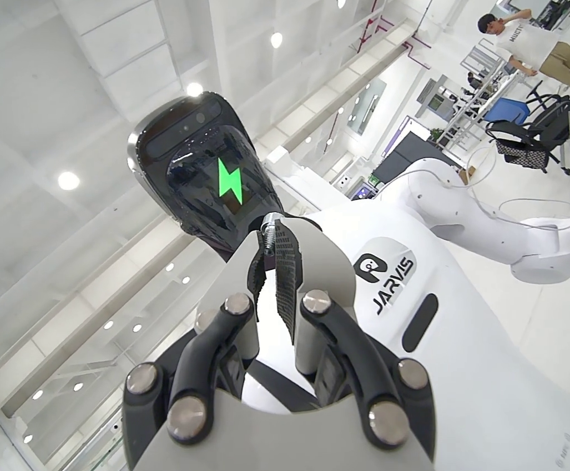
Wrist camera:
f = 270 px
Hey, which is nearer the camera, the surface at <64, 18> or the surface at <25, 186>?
surface at <64, 18>
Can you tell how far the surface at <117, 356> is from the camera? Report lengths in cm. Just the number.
509
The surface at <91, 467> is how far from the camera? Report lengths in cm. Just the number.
406
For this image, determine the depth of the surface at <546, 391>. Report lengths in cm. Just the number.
28
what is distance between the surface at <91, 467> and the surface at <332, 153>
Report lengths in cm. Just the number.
750
